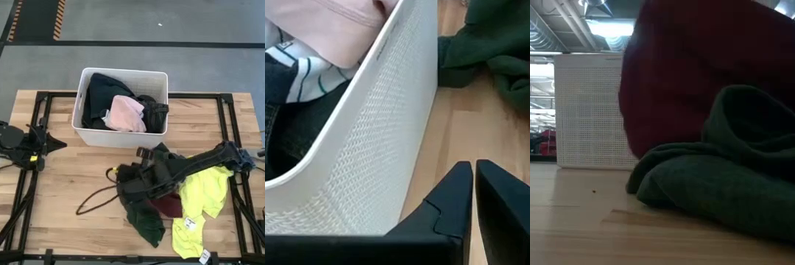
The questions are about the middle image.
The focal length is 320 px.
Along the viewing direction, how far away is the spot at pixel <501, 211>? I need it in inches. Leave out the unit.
3
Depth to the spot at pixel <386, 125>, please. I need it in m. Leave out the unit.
0.27
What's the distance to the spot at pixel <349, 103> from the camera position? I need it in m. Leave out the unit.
0.19
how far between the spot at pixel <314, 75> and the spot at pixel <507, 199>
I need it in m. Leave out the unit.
0.21
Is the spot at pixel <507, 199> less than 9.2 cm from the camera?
Yes.
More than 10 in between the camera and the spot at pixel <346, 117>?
No.
